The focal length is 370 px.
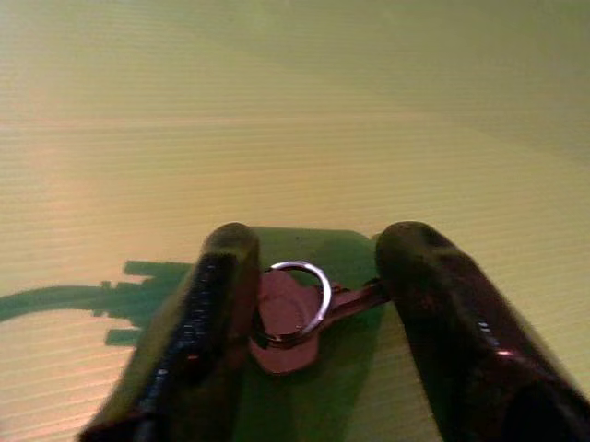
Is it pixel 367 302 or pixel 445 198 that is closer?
pixel 367 302

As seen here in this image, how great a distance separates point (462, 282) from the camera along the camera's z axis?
69mm

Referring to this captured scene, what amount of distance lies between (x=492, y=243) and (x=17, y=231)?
0.161m

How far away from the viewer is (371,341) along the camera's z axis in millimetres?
109

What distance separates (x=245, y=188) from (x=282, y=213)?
17 millimetres

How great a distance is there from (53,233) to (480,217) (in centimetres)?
15.0

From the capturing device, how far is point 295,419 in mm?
94

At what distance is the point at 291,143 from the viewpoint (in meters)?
0.150

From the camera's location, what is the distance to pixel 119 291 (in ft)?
0.355

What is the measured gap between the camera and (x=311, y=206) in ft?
0.443

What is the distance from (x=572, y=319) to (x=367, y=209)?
0.263 feet

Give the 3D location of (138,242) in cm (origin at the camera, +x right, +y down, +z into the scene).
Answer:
(-4.9, 0.9, 11.8)

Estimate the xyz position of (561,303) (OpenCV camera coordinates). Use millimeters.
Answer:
(95, 31, 131)

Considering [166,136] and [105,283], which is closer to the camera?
[105,283]

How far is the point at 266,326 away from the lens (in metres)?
0.097

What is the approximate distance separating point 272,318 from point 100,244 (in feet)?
0.196

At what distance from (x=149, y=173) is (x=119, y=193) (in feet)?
0.042

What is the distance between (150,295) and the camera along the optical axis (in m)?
0.109

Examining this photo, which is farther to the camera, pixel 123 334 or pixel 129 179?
pixel 129 179

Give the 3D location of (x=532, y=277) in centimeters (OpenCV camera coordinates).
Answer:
(8.7, 2.3, 13.4)

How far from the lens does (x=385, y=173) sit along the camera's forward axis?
14.9 centimetres
